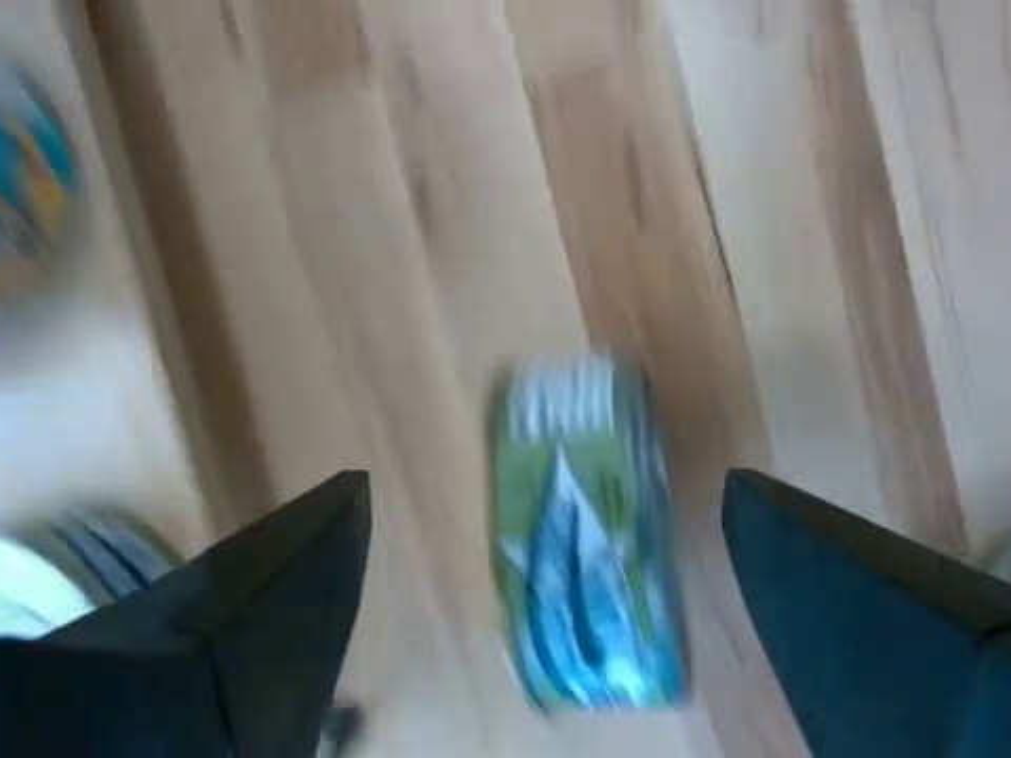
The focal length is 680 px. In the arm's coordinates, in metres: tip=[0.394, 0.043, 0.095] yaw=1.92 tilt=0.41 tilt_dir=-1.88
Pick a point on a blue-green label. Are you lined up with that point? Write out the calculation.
Blue-green label: pixel (584, 567)
Where the gripper would land: (639, 415)
Gap right in the image ≈ -0.005 m
Gap up in the image ≈ -0.027 m
Image right, in the arm's axes = (cos(yaw), sin(yaw)) = (cos(1.92), sin(1.92)) = (-0.342, 0.940)
Image up, in the arm's axes = (-sin(yaw), cos(yaw)) = (-0.940, -0.342)
Move = gap right * image right + gap up * image up = -0.005 * (-0.342, 0.940) + (-0.027) * (-0.940, -0.342) = (0.027, 0.005) m
Target = tip + move = (0.394, 0.043) + (0.027, 0.005) = (0.421, 0.048) m
Length of the move = sqrt(0.027^2 + 0.005^2) = 0.027 m
Lined up (within 0.02 m)? 0.027 >= 0.02, so no
